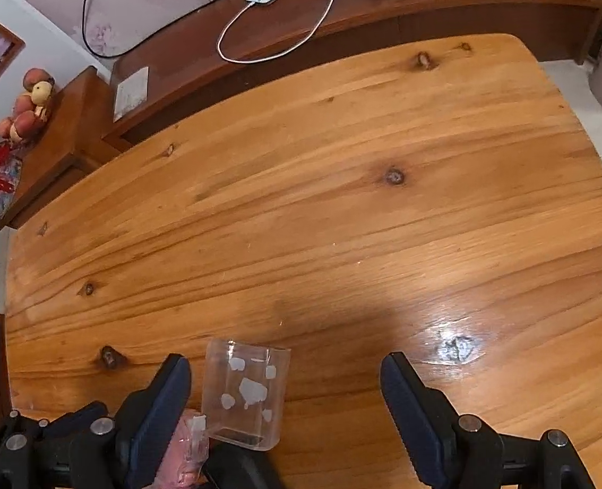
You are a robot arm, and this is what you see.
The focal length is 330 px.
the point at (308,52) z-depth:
73.0 cm
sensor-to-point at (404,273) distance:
18.7 cm
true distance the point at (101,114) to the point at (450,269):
99.5 cm
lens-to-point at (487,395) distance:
15.3 cm
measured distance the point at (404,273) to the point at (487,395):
8.9 cm
